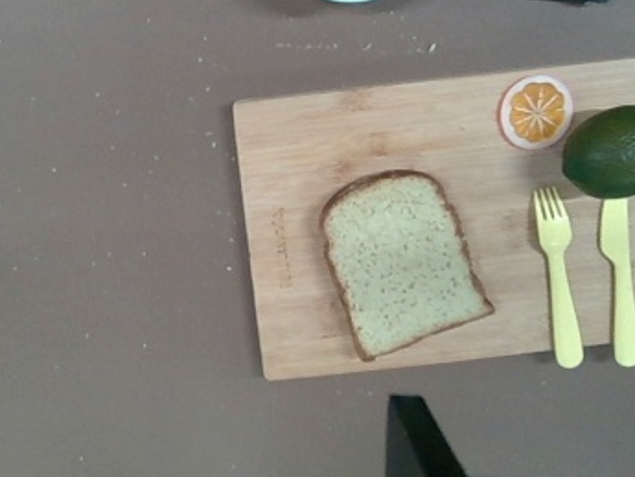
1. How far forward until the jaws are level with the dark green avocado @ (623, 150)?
Around 33.7cm to go.
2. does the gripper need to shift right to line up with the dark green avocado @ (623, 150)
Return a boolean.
True
